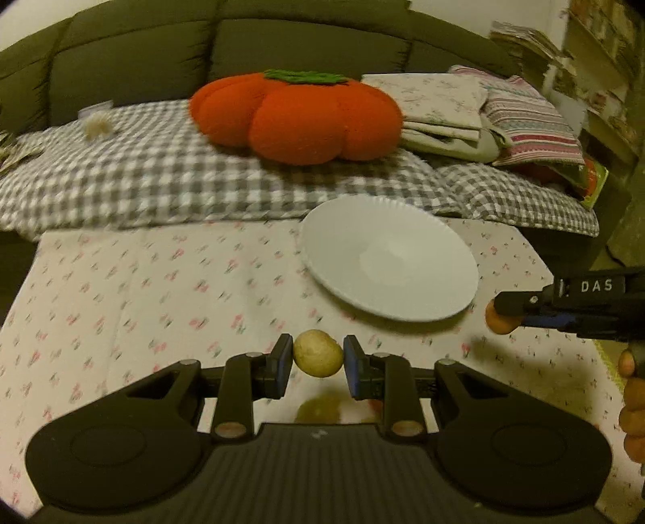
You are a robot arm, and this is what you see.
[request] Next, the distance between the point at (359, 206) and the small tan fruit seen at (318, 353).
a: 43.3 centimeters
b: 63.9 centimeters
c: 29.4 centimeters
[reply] c
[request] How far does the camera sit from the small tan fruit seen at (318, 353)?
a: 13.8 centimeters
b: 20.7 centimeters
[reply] a
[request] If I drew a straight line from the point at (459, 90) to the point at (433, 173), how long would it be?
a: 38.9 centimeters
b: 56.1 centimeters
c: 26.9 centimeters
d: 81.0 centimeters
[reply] c
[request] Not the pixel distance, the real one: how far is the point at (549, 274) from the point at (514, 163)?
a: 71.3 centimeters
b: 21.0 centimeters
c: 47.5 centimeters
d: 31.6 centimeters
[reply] d
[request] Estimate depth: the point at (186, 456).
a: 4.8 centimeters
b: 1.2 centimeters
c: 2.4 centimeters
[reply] a
